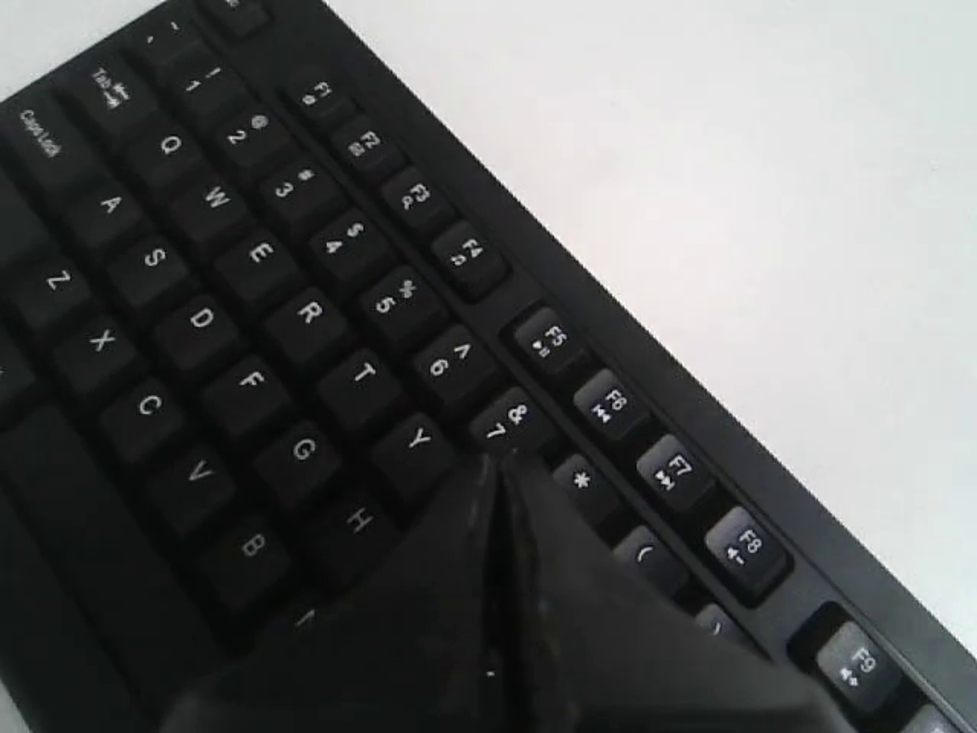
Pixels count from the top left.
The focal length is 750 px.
I need the distance between the fingertips and the keyboard at 280,304.
8.1cm
